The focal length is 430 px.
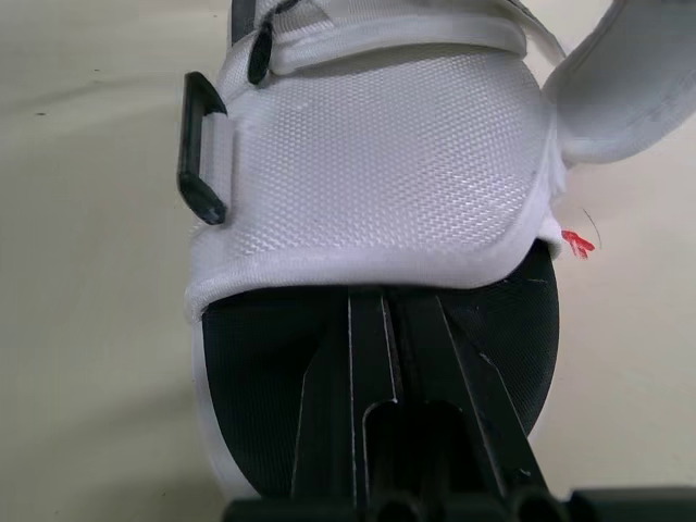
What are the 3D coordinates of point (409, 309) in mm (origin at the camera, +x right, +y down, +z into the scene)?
(10, 8, 73)

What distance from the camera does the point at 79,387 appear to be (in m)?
0.093

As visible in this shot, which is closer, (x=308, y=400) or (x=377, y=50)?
(x=308, y=400)

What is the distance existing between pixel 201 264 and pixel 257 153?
0.026 metres

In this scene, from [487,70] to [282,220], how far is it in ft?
0.189

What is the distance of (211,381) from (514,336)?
0.063 metres

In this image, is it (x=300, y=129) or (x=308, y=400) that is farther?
(x=300, y=129)

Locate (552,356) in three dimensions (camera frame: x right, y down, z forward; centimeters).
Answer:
(4.4, 2.0, 9.3)

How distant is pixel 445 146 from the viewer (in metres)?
0.087

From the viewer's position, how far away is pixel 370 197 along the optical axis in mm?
84

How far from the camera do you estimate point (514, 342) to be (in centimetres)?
8.7

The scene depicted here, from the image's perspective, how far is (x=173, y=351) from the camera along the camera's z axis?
98 mm

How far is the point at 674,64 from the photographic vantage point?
0.278 feet

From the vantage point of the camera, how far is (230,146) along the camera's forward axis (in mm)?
87

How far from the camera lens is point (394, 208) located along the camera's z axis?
0.270 ft

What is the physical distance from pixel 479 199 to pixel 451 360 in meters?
0.035

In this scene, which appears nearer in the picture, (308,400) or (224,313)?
(308,400)

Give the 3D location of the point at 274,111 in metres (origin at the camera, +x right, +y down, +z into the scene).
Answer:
(-0.016, -0.032, 0.091)

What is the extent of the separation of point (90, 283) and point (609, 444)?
13.3 centimetres

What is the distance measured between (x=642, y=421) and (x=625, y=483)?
1.6 centimetres

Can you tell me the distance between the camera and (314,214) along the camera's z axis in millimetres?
83
